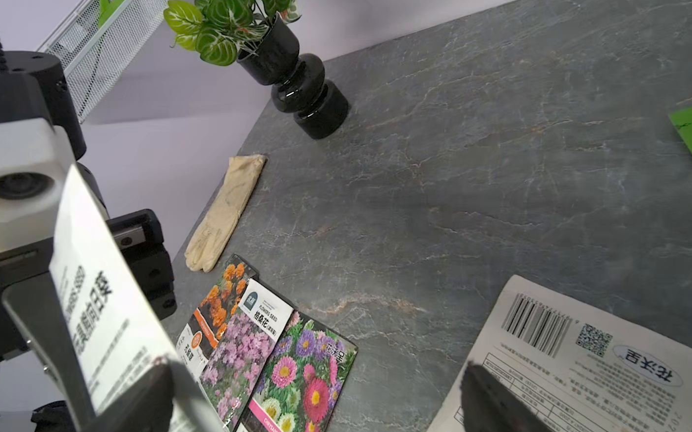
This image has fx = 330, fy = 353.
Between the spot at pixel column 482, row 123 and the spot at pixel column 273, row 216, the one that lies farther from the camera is the spot at pixel column 273, row 216.
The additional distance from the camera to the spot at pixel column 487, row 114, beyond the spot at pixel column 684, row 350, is 0.169 meters.
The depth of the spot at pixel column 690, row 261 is 0.237 meters.
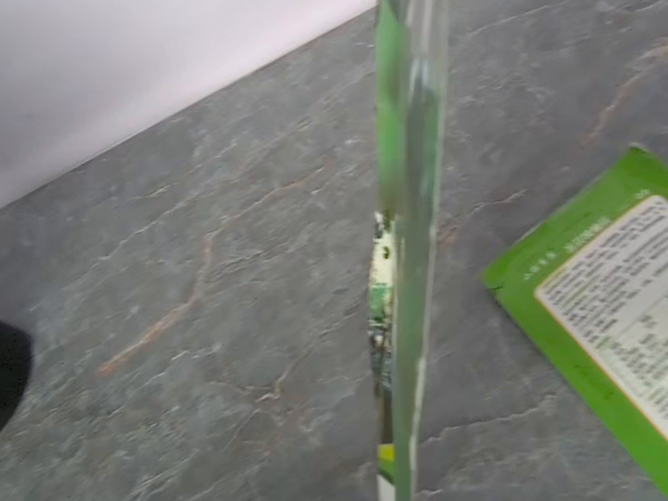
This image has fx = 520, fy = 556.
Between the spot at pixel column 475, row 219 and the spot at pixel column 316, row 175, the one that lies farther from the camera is the spot at pixel column 316, row 175.
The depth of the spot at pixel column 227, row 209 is 0.375 meters.
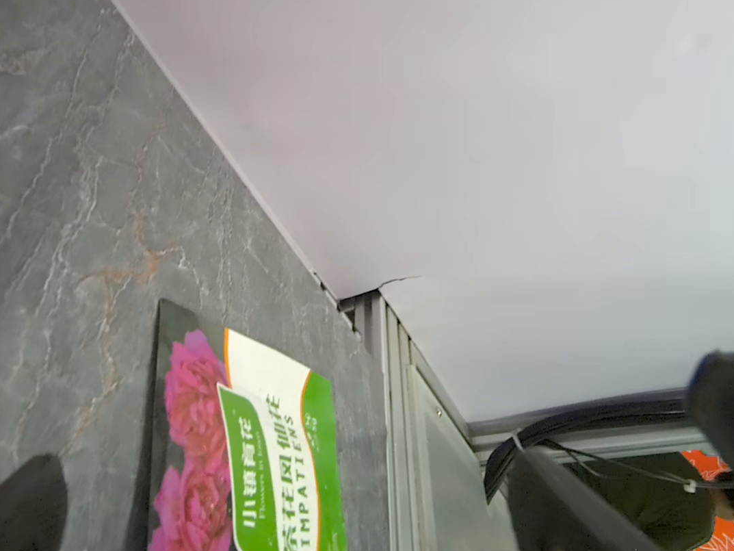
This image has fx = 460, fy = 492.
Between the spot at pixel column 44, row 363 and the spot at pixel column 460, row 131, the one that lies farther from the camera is the spot at pixel column 460, row 131.
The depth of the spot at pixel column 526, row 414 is 0.622 meters.
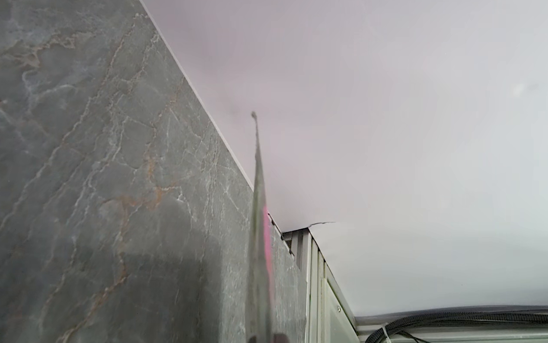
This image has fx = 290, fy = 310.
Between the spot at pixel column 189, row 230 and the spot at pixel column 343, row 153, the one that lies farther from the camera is the spot at pixel column 343, row 153.
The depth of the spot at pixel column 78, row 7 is 0.151 meters.
